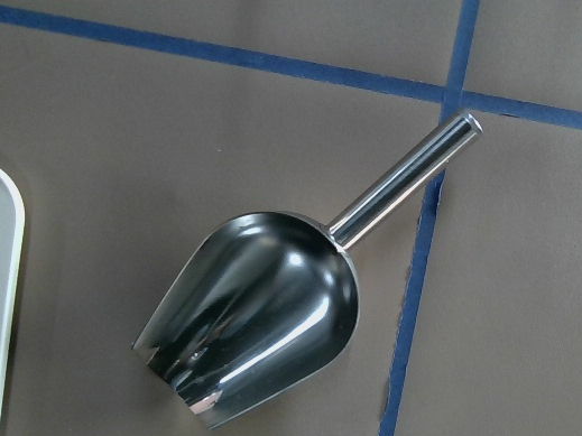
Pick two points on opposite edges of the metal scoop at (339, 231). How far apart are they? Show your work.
True size ~ 23.5 cm
Edge pixels: (174, 388), (465, 112)
Apparent size = sqrt((465 - 174)**2 + (388 - 112)**2) = 401 px
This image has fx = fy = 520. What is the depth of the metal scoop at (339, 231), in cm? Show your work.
Depth = focal length * true size / apparent size = 520 * 23.5 / 401 = 30.5 cm
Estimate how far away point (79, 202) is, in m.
0.320
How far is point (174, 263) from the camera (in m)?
0.325
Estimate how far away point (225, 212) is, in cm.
32.2
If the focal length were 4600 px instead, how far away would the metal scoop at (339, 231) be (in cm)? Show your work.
Depth = focal length * true size / apparent size = 4600 * 23.5 / 401 = 269.6 cm
